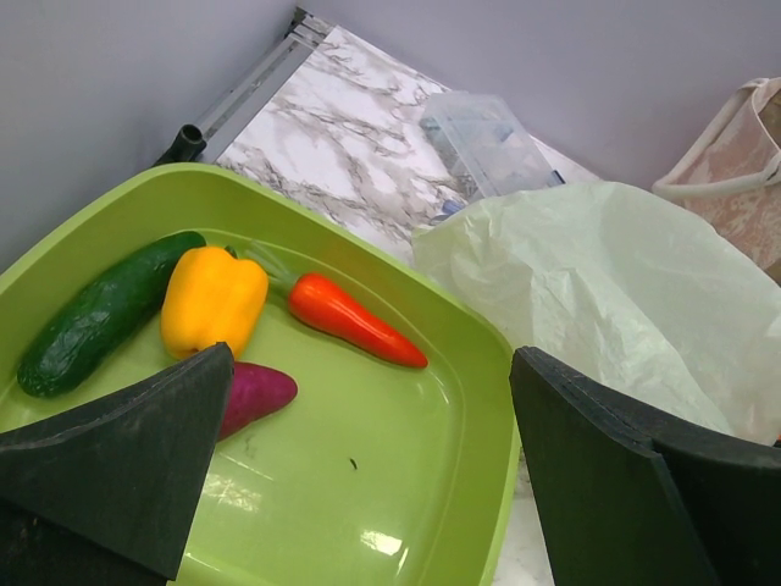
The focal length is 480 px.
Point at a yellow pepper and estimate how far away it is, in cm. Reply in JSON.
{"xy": [215, 296], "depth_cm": 34.4}
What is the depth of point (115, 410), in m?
0.092
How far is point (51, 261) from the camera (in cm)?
30.6
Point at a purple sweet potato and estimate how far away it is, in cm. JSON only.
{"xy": [261, 390], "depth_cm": 35.3}
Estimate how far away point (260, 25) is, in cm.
60.4
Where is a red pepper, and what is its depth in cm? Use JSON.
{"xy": [319, 302], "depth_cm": 41.3}
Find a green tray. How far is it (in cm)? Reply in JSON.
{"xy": [288, 515], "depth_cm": 35.2}
